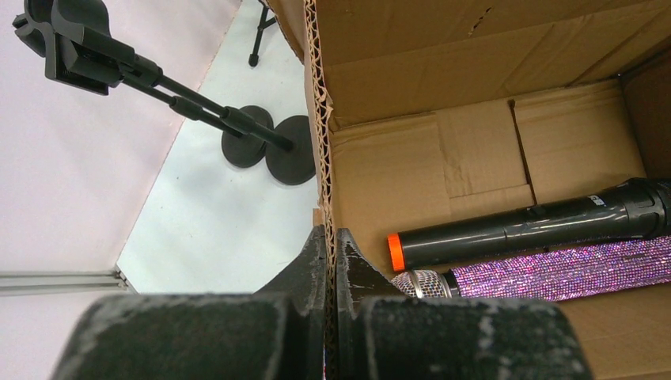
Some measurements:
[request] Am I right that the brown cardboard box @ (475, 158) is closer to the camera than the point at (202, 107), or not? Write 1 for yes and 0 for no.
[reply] 1
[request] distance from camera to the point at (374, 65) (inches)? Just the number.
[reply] 8.9
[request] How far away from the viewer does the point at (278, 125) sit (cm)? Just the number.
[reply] 54.4
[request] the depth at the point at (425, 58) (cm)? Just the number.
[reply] 22.6
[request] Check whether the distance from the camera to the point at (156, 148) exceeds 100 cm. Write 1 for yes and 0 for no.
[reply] 0
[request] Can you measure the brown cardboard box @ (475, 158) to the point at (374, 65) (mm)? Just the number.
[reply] 146
